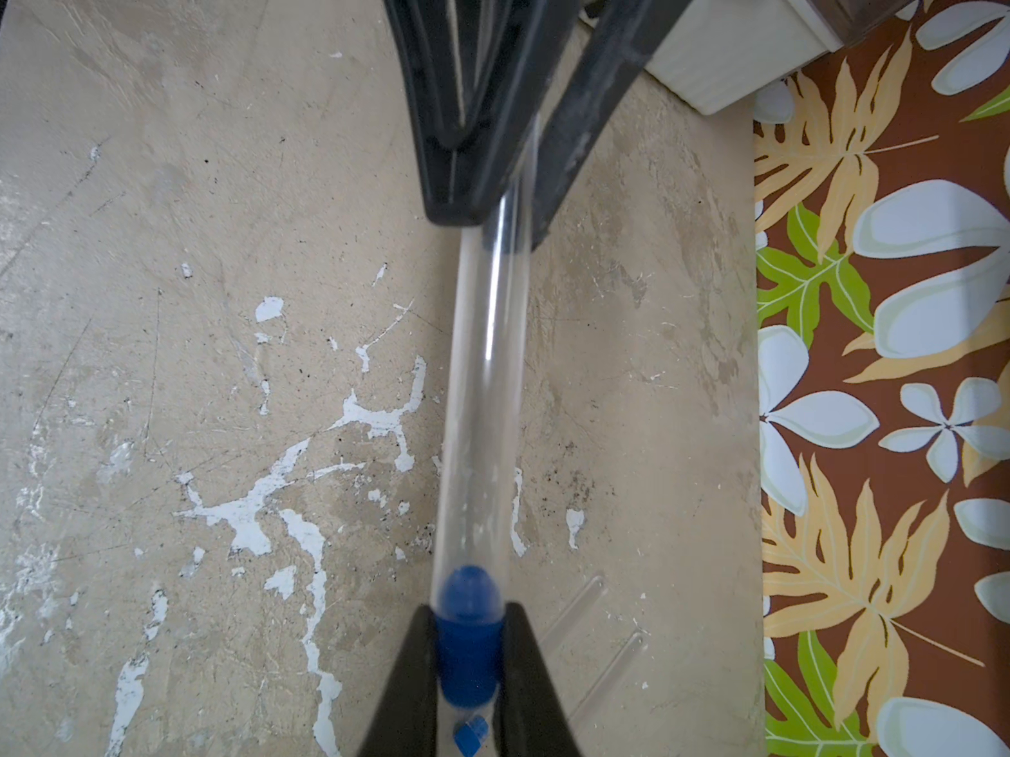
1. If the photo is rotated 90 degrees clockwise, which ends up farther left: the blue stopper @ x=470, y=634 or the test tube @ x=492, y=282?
the blue stopper
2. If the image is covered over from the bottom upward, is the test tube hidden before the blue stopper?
no
